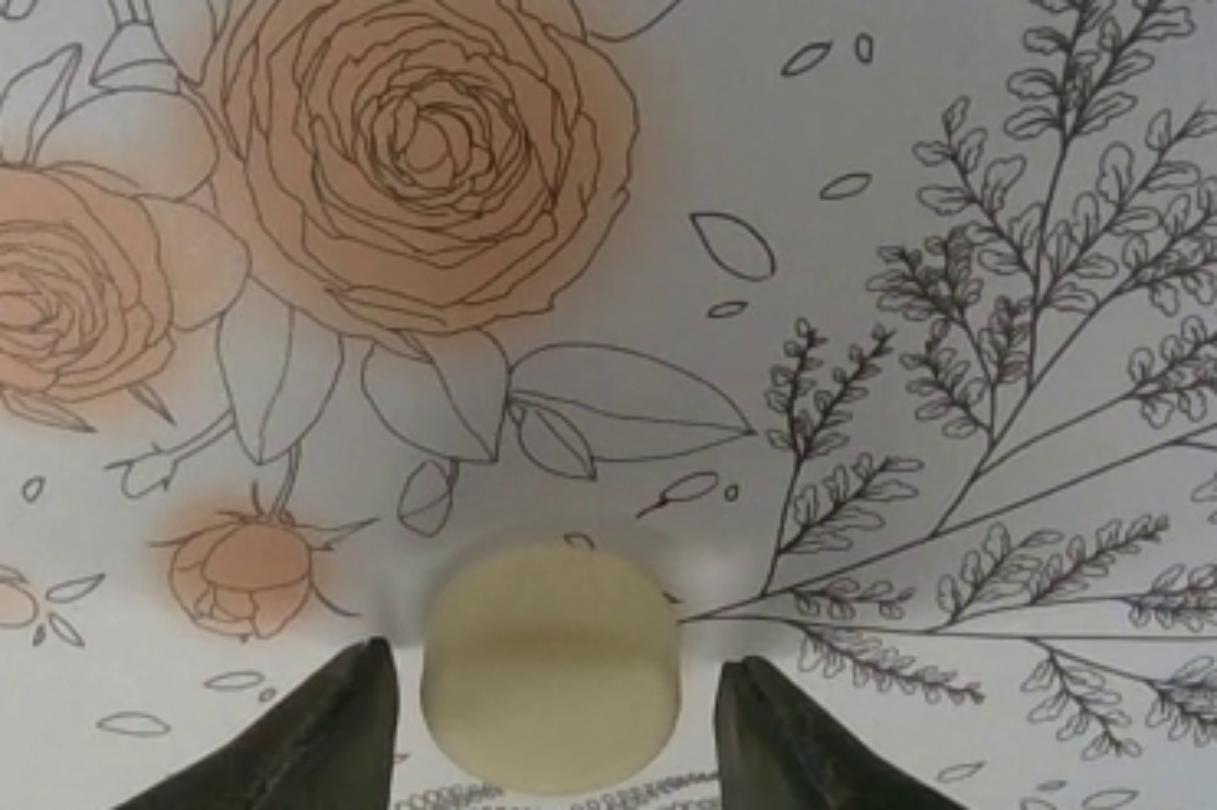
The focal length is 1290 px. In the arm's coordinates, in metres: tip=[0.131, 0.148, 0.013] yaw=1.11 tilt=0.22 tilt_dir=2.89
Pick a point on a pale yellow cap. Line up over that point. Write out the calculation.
Pale yellow cap: pixel (552, 644)
Going straight down, the gripper lands at: (549, 675)
Offset right in the image: about 0.000 m
Offset up in the image: about 0.008 m
Image right, in the arm's axes = (cos(yaw), sin(yaw)) = (cos(1.11), sin(1.11)) = (0.445, 0.896)
Image up, in the arm's axes = (-sin(yaw), cos(yaw)) = (-0.896, 0.445)
Move = offset right * image right + offset up * image up = 0.000 * (0.445, 0.896) + 0.008 * (-0.896, 0.445) = (-0.007, 0.004) m
Target = tip + move = (0.131, 0.148) + (-0.007, 0.004) = (0.124, 0.152) m
Length of the move = sqrt((-0.007)^2 + 0.004^2) = 0.008 m
Lined up before the move (within 0.02 m)? 0.008 < 0.02, so yes
